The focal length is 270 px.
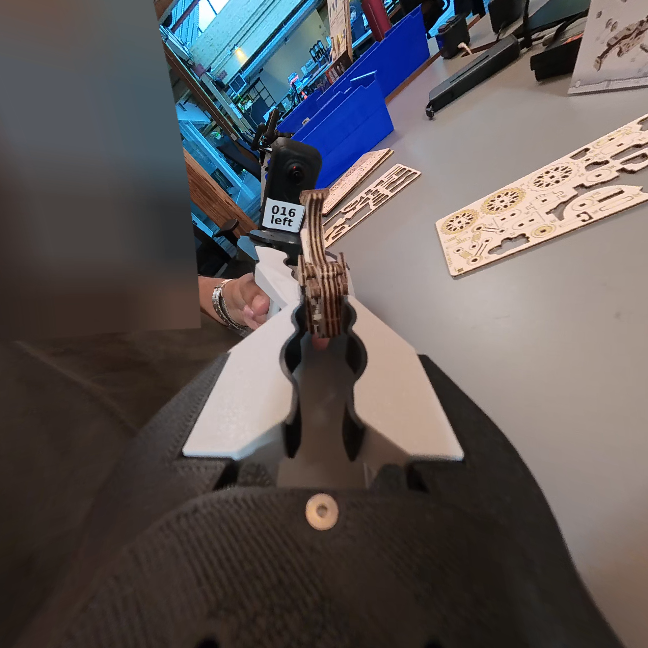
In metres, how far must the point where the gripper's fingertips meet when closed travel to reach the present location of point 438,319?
0.109

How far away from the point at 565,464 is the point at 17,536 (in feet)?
0.875

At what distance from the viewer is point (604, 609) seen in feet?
0.314

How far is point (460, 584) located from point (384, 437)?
29mm

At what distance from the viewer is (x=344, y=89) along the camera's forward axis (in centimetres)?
72.3

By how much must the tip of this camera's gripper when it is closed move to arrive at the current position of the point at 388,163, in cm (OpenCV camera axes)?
(11.3, -26.4, 32.1)

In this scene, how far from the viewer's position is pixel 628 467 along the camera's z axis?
4.39 inches

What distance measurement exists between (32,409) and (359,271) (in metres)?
0.294

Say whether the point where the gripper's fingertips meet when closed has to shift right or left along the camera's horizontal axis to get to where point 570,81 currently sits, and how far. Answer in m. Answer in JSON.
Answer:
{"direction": "right", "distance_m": 0.249}

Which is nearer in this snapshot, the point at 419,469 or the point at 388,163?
the point at 419,469

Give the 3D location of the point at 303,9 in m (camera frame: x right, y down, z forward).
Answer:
(-0.347, -5.441, 4.700)

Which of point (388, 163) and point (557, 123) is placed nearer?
point (557, 123)

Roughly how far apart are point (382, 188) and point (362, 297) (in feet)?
0.754

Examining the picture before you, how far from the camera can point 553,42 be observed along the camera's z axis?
0.362 meters

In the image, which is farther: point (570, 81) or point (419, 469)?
point (570, 81)

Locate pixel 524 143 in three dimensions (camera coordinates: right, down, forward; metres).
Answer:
(0.204, -0.184, 0.277)

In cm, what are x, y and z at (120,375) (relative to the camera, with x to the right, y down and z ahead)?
(-16.9, 4.3, 22.6)

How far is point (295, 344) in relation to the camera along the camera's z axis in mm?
104

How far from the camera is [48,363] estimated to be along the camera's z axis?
0.186m

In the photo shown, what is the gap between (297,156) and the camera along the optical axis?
23.8cm

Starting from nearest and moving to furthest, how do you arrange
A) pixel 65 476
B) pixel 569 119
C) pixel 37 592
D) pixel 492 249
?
pixel 37 592, pixel 65 476, pixel 492 249, pixel 569 119

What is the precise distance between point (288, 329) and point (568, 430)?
0.141m

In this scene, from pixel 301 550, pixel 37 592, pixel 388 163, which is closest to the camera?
pixel 301 550

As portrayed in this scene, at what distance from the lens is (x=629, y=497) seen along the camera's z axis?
0.107 meters

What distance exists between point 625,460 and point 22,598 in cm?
27.8

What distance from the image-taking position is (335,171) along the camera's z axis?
0.596 m

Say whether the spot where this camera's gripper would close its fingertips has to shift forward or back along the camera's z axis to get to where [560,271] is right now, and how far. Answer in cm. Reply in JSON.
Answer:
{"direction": "forward", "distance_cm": 2.4}
